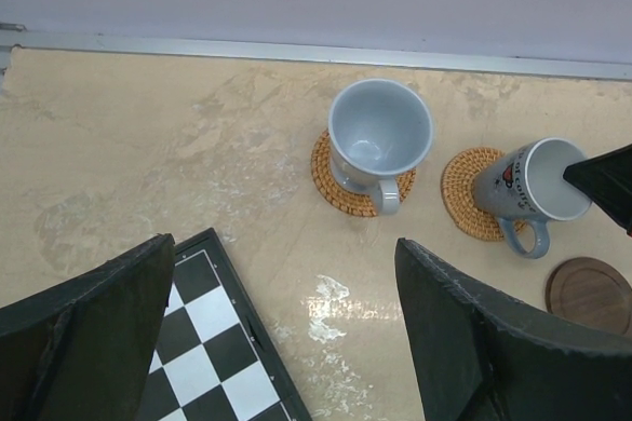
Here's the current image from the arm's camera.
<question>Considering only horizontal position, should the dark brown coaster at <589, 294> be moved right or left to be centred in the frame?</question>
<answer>left</answer>
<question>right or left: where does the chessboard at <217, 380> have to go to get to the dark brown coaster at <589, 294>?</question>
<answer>right</answer>
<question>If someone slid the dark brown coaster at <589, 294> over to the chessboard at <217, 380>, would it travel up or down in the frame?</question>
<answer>down</answer>
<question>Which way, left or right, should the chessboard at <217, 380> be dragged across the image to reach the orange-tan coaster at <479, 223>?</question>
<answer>right</answer>
